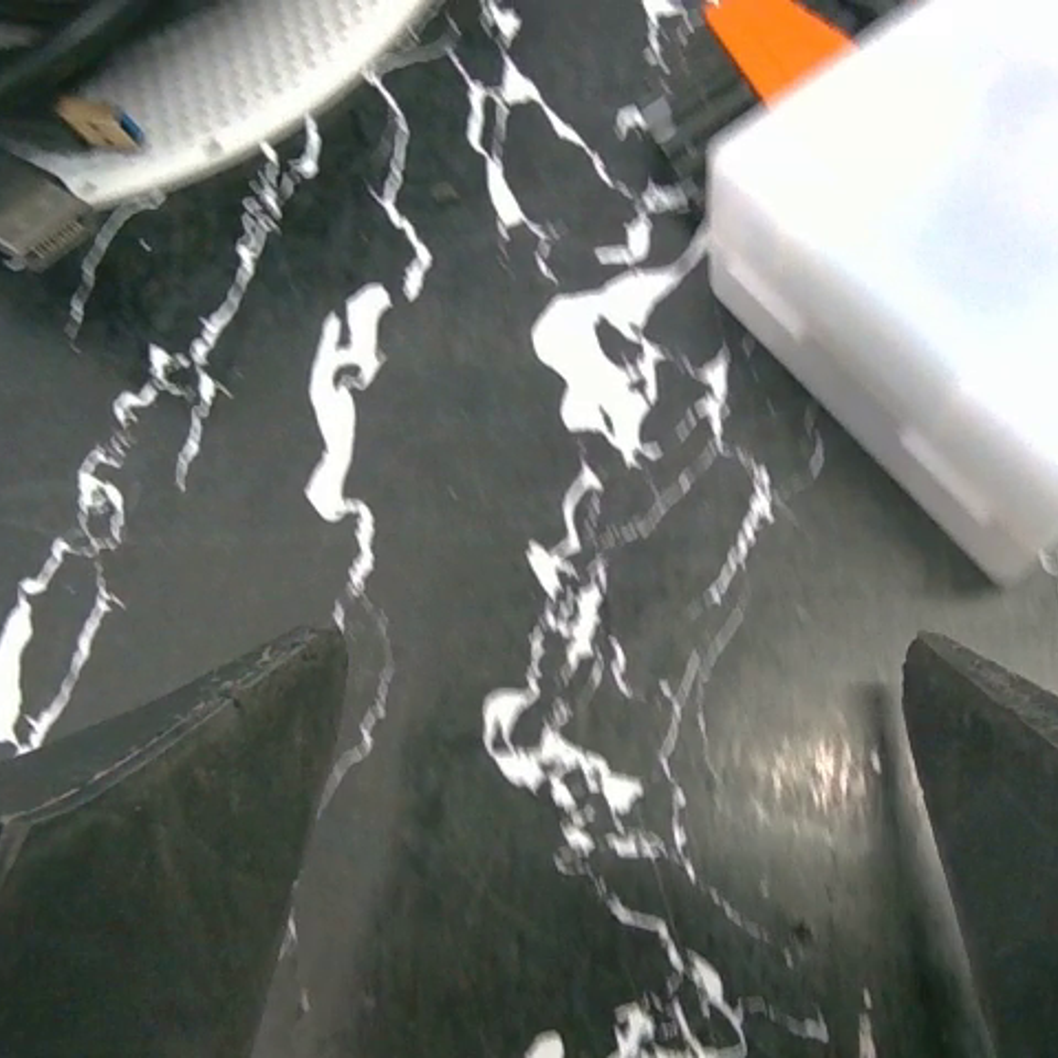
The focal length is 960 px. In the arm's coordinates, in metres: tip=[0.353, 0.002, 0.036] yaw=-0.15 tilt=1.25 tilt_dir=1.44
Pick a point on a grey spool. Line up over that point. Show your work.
Grey spool: pixel (247, 56)
Where the gripper would land: (630, 683)
Offset right in the image ≈ -0.091 m
Offset up in the image ≈ 0.148 m
Image right, in the arm's axes = (cos(yaw), sin(yaw)) = (cos(-0.15), sin(-0.15)) = (0.989, -0.149)
Image up, in the arm's axes = (-sin(yaw), cos(yaw)) = (0.149, 0.989)
Move = offset right * image right + offset up * image up = -0.091 * (0.989, -0.149) + 0.148 * (0.149, 0.989) = (-0.068, 0.160) m
Target = tip + move = (0.353, 0.002) + (-0.068, 0.160) = (0.285, 0.162) m
Length of the move = sqrt((-0.068)^2 + 0.160^2) = 0.174 m
Lined up to begin with (within 0.02 m)? 0.174 >= 0.02, so no
